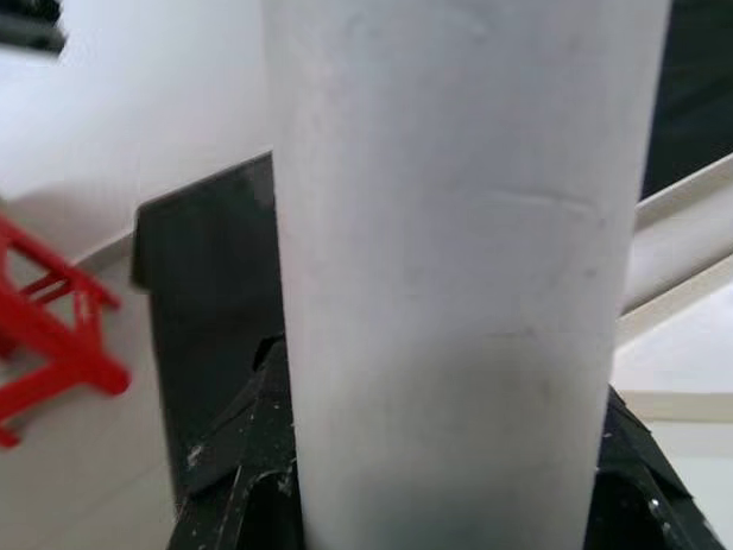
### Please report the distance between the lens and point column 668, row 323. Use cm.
24.9 cm.

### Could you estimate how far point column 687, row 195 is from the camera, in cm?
32.1 cm.

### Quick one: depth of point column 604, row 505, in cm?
6.3 cm.

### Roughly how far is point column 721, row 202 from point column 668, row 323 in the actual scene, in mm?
123 mm.

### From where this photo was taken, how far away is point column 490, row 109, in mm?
46 mm.

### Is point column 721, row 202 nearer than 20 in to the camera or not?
Yep.

